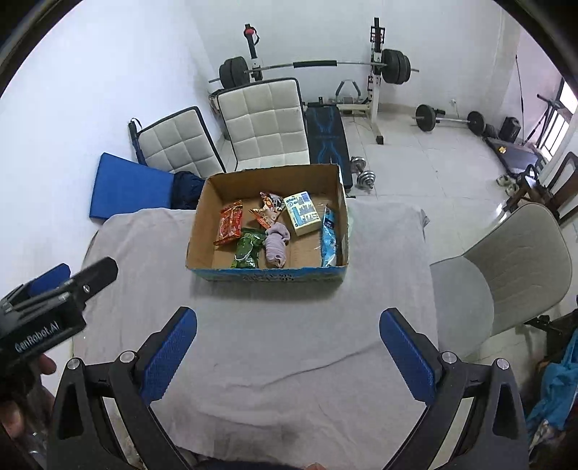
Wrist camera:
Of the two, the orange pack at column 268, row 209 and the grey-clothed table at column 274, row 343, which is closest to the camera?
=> grey-clothed table
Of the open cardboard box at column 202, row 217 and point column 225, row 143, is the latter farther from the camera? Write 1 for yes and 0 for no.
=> 1
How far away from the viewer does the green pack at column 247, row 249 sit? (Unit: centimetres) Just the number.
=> 50.2
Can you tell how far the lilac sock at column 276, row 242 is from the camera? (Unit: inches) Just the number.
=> 19.8
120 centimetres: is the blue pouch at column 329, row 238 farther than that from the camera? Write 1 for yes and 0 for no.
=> 0
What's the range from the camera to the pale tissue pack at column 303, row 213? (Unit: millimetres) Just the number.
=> 515
